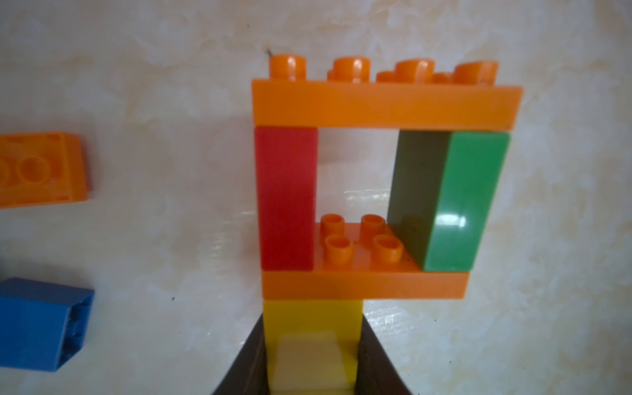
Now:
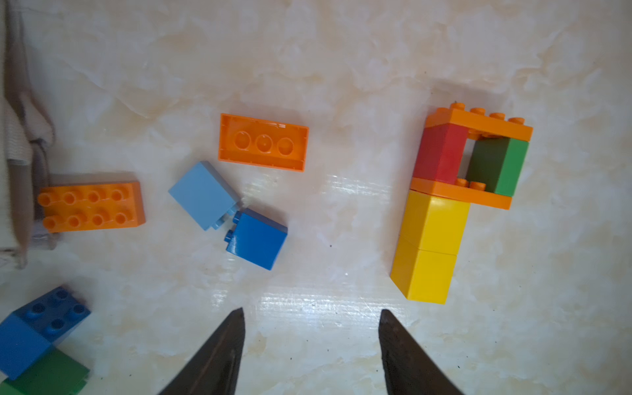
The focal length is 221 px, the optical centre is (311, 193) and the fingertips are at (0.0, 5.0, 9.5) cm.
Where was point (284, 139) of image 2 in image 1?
[28, 159]
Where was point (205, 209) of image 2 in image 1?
out of view
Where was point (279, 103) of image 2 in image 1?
[30, 107]
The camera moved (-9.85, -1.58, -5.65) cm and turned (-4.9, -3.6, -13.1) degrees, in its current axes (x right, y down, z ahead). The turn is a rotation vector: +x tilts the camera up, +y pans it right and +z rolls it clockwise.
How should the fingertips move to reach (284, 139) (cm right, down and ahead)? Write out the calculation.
Match in image 1: (28, 159)
Lens distortion: small
With the camera's turn undone = (28, 159) rotated by (4.9, 3.6, 13.1) degrees = (71, 83)
Disparity in x = 71 - 284 = -213 px
Pixels from centre = 71 - 311 = -240 px
Depth = (focal length × move right - pixels from centre × move ahead) / disparity = (221 × (-9.85) - (-240) × (-5.65)) / (-213) = (-2176.85 - 1356) / (-213) = -3532.85 / (-213) = 16.6 cm
Right of the camera ≈ -2.0 cm
Down from the camera ≈ -3.8 cm
Offset = (right, down, depth) - fingertips = (-2.0, -3.8, 16.6) - (0.0, 5.0, 9.5) = (-2.0, -8.8, 7.1) cm
Would closing now pinch that exact spot? no
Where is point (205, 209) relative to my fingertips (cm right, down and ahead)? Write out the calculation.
Match in image 1: out of view, so can't triangulate
Estimated depth ≈ 16.5 cm
Right of the camera = (x - centre x) × depth / focal length = (205 - 311) × 16.5 / 221 = -7.9 cm
Down from the camera = (y - centre y) × depth / focal length = (209 - 193) × 16.5 / 221 = 1.2 cm
Offset = (right, down, depth) - fingertips = (-7.9, 1.2, 16.5) - (0.0, 5.0, 9.5) = (-7.9, -3.8, 7.0) cm
Would closing now pinch that exact spot? no
